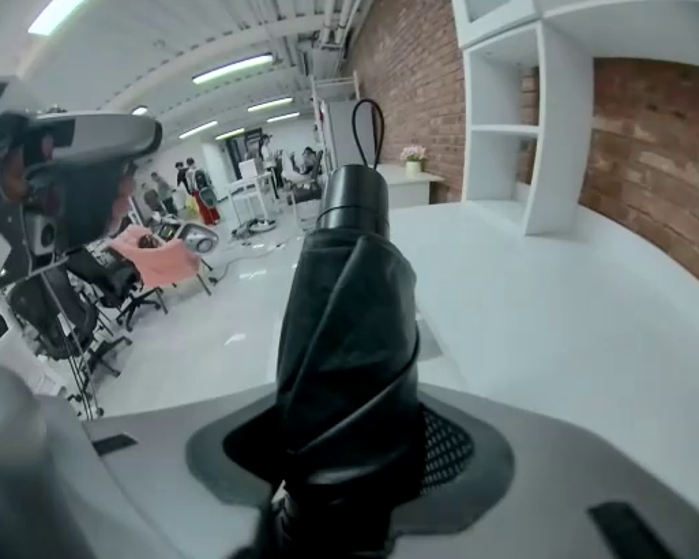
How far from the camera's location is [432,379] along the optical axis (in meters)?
0.29

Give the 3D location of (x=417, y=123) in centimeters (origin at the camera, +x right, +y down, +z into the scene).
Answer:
(50.8, -116.9, 127.7)

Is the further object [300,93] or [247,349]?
[300,93]

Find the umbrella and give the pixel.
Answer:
[344,329]

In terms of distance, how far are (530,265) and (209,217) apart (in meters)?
4.80

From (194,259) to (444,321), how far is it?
2027 millimetres

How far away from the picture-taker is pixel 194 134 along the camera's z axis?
11.430ft

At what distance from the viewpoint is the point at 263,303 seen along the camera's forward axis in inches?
61.18

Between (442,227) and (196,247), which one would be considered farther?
(196,247)

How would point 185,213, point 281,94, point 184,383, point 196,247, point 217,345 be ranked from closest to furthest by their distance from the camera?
point 184,383 → point 217,345 → point 196,247 → point 281,94 → point 185,213

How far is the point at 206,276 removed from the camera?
6.584 ft

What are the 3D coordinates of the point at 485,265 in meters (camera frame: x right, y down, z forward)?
(0.254, -0.027, 0.340)

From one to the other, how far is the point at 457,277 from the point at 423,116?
1462mm

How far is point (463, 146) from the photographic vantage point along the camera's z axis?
0.90 m

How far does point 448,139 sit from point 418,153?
0.971 ft

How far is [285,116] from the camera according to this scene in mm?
3664

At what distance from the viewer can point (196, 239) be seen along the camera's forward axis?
165.9cm

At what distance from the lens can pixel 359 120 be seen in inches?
79.58
